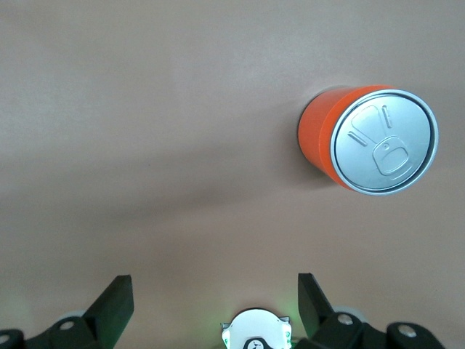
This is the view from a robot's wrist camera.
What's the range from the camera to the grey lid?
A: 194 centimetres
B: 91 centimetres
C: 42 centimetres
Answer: C: 42 centimetres
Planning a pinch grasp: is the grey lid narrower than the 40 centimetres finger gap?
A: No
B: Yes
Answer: B: Yes
